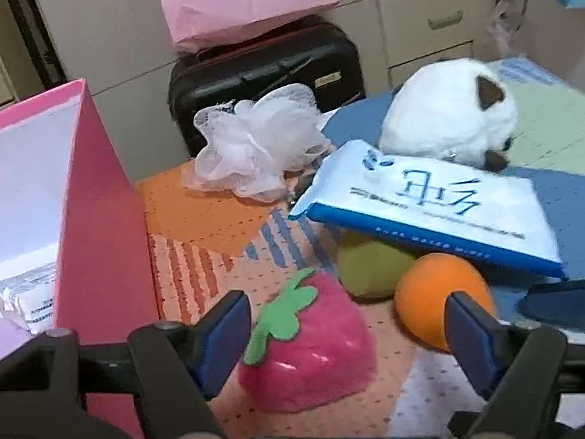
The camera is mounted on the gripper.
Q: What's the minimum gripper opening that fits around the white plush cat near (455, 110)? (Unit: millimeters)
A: Around 74 mm.
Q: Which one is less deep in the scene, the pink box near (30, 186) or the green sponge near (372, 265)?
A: The green sponge.
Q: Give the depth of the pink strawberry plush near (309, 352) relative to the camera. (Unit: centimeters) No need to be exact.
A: Around 19 cm.
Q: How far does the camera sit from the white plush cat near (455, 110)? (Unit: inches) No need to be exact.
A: Around 11 in.
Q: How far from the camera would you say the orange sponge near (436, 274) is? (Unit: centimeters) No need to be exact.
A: Around 21 cm.
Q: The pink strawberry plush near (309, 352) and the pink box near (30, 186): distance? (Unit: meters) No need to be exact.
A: Around 0.23 m.
